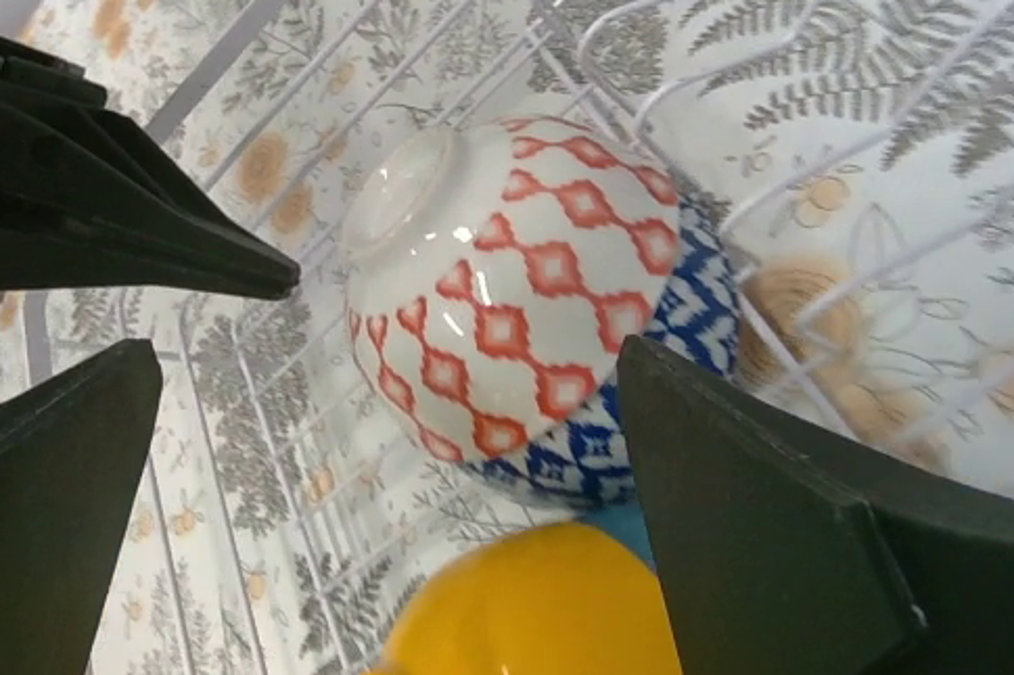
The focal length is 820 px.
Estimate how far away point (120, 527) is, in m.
0.129
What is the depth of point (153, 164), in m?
0.256
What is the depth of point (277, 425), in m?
0.387
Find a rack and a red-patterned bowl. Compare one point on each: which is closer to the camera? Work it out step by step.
Rack: at (841, 1), depth ≈ 26.6 cm
Red-patterned bowl: at (511, 243), depth ≈ 21.3 cm
Comparison: 21.3 < 26.6
Answer: red-patterned bowl
